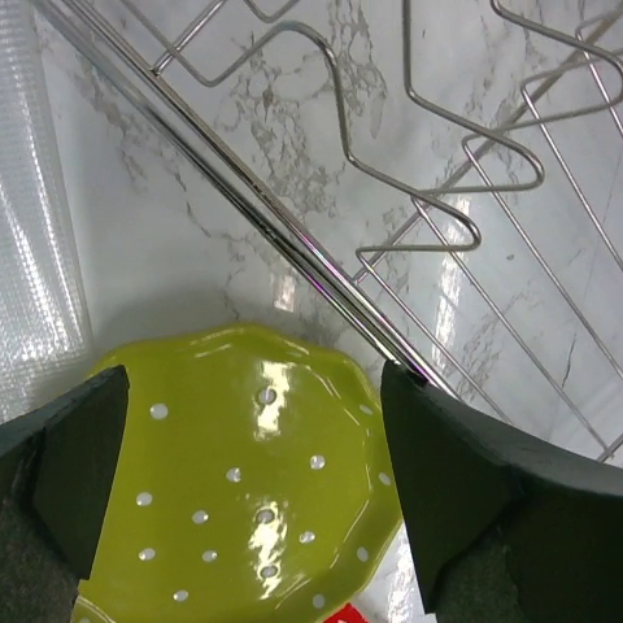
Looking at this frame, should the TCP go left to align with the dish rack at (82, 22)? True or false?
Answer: True
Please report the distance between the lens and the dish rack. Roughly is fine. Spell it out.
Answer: Eighteen centimetres
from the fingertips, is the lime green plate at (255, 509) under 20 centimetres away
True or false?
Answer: True
